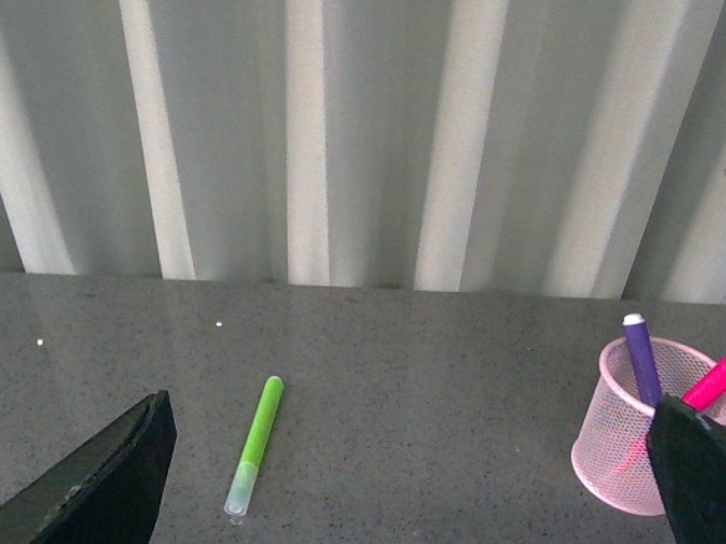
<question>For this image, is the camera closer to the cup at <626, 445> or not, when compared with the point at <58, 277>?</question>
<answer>yes</answer>
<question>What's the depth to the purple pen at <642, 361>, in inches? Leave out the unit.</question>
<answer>14.6</answer>
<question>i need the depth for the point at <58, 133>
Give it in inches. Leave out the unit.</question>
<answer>23.2</answer>
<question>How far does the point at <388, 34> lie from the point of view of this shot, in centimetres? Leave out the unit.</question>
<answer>55.6</answer>
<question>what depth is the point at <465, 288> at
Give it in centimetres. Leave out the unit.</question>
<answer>67.9</answer>
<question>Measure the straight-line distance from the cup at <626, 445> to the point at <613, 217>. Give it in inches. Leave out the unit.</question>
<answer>11.7</answer>
